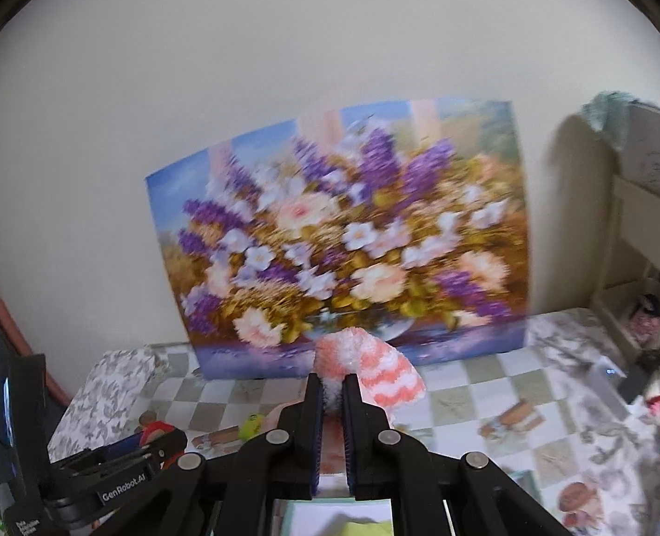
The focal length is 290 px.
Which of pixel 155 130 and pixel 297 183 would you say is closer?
pixel 297 183

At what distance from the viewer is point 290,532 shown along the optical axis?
22.4 centimetres

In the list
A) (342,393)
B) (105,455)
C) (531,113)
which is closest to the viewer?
(342,393)

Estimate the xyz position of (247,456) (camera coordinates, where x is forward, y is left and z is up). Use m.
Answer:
(0.062, 0.022, -0.049)

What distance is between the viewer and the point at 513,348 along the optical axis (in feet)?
1.27

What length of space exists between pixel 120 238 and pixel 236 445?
0.50m

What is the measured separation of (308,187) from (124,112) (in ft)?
1.45

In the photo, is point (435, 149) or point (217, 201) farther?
point (217, 201)

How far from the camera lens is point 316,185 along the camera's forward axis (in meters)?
0.38

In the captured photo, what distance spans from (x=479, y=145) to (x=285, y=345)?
423 mm

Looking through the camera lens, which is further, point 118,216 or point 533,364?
point 118,216

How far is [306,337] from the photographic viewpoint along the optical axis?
1.425ft

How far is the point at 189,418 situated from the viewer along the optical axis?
1.348 ft

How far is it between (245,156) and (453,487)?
42.4 cm

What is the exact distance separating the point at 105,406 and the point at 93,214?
0.46 meters

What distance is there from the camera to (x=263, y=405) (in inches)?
16.31

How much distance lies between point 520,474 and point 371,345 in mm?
296

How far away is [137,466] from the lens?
0.11 metres

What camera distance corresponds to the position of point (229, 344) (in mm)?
458

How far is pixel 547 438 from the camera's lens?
24.5cm

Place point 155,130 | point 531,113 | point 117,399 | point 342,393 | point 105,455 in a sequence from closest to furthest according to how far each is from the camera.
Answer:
point 342,393 → point 105,455 → point 531,113 → point 155,130 → point 117,399

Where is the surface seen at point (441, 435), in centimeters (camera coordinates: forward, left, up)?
(30.6, -14.9, -21.5)

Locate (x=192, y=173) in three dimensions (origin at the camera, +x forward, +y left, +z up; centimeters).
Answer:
(39.6, 21.4, 15.4)
